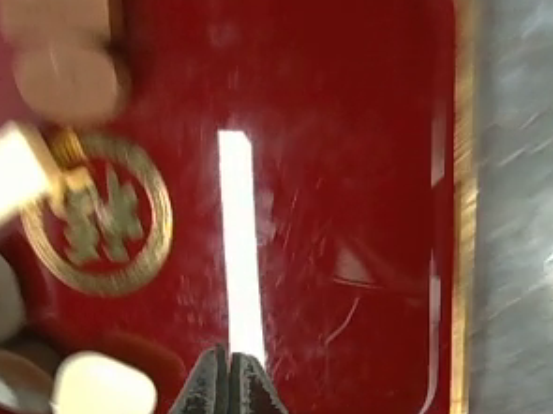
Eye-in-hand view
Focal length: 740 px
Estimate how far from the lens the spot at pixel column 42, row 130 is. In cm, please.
It's roughly 24.4 centimetres from the lens.
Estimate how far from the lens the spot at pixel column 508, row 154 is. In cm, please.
Roughly 21.6 centimetres from the viewpoint.
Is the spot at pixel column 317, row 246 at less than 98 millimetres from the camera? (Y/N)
N
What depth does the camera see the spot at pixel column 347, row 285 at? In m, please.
The spot at pixel column 347, row 285 sits about 0.230 metres away.
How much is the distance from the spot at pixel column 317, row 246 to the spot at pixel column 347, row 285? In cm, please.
Roughly 1.6 centimetres in a straight line.
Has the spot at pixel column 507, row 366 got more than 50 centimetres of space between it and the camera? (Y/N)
N
